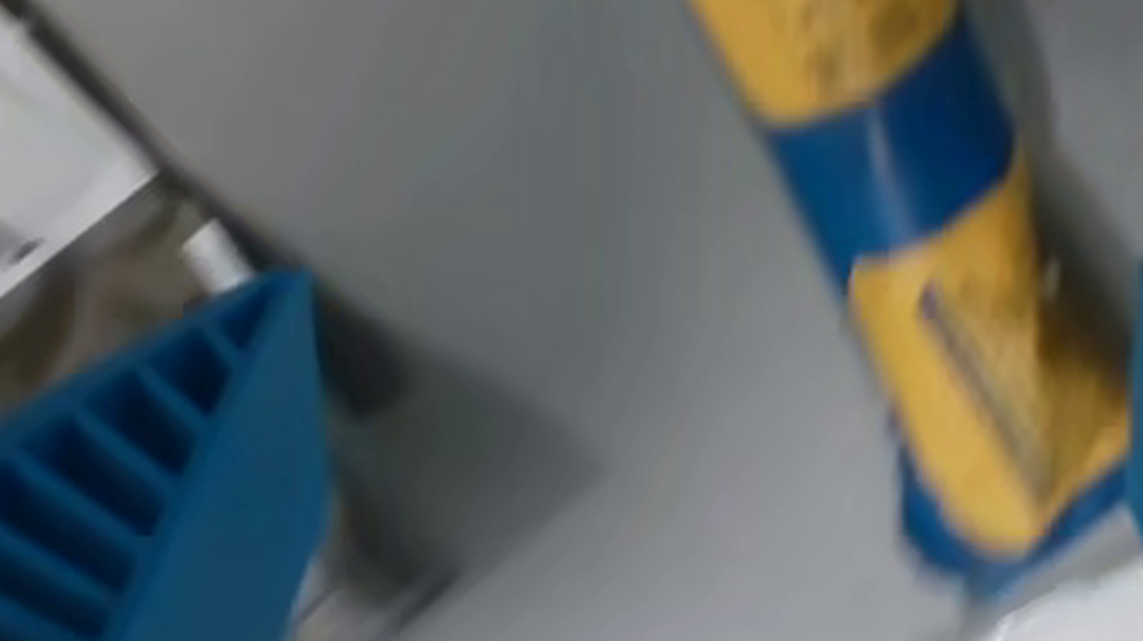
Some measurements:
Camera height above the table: 0.282 m
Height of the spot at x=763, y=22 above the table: 0.031 m
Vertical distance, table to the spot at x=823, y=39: 0.032 m
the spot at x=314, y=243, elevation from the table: 0.000 m
